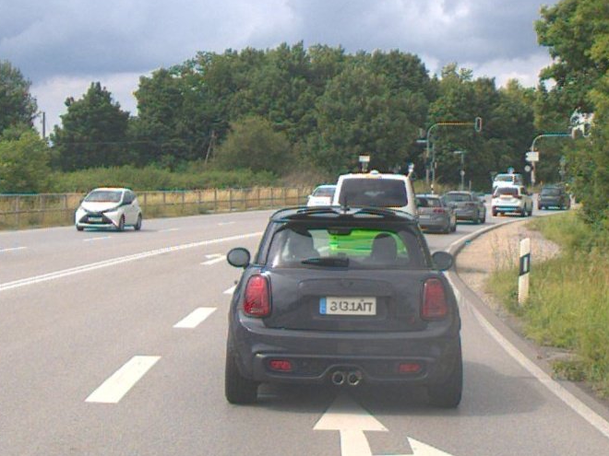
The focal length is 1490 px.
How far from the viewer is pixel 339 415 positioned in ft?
34.8

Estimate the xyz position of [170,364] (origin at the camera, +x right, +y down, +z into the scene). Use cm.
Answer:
(-121, 118, 1347)

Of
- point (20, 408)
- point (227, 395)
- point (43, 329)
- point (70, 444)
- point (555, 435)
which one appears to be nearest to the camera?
point (70, 444)

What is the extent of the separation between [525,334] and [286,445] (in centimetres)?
812

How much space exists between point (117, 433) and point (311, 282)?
5.68ft

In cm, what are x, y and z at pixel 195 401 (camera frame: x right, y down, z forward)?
(-81, 123, 1111)

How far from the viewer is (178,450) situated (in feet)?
29.5

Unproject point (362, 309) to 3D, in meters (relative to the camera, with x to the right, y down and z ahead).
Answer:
(0.39, 0.53, 10.28)

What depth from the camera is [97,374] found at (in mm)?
12553

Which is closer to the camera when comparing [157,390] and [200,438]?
[200,438]

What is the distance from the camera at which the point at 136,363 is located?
13.4m

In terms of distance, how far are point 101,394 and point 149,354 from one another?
9.70 feet

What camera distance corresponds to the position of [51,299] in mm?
21087

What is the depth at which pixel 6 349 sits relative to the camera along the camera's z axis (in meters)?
14.3

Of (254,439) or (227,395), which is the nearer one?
(254,439)

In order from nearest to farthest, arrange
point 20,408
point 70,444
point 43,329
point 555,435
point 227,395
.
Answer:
point 70,444
point 555,435
point 20,408
point 227,395
point 43,329

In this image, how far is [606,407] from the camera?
439 inches

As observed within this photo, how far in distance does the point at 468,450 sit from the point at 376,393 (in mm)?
1858

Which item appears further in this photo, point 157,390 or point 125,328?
point 125,328

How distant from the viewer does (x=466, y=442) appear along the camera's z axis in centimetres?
949

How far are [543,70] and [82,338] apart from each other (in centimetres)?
2952

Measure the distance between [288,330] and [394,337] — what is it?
28.5 inches

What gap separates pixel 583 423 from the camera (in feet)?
34.0
